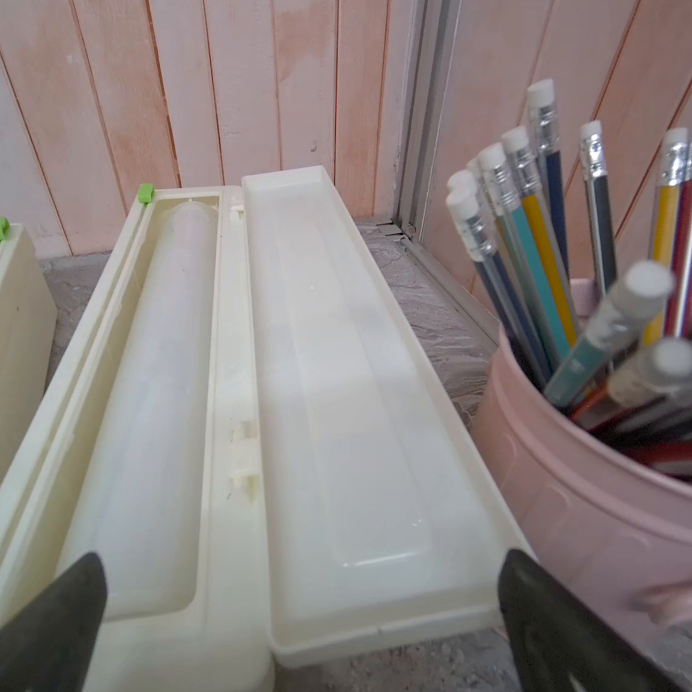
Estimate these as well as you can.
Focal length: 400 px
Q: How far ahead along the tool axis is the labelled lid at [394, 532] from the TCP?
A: Roughly 2.6 cm.
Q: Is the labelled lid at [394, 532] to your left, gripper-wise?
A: No.
